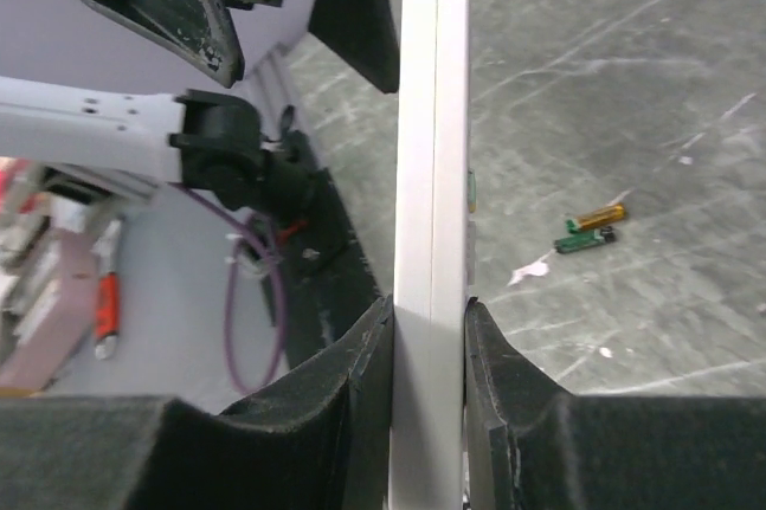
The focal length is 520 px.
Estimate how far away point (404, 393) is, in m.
0.13
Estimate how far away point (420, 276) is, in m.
0.13
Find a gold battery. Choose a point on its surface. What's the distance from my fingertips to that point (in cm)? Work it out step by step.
Where the fingertips would meet: at (430, 311), depth ≈ 14.9 cm
Gold battery: at (606, 214), depth ≈ 36.0 cm
Forward = object depth − fingertip depth = 36.0 − 14.9 = 21.1 cm
Right of the fingertips ≈ 11.5 cm
Down from the fingertips ≈ -4.1 cm
Total distance = √(forward² + right² + down²) = √(21.1² + 11.5² + (-4.1)²) = 24.4 cm
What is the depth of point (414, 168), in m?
0.14
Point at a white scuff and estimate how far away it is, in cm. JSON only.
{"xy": [536, 268], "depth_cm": 38.4}
